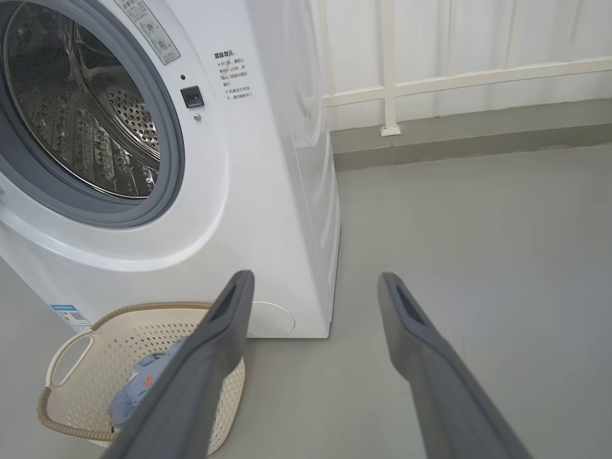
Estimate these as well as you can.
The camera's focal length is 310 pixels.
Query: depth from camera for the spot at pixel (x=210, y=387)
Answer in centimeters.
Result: About 6.4 cm.
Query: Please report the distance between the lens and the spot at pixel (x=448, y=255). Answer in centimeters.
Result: It's roughly 69.2 cm from the lens.
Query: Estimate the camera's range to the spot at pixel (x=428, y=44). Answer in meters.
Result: 0.994 m or so.
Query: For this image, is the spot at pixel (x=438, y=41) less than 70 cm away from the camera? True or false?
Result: false
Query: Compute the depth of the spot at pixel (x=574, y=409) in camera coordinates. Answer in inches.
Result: 16.1 in, roughly.
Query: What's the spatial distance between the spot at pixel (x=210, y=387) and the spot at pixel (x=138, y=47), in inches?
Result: About 14.8 in apart.
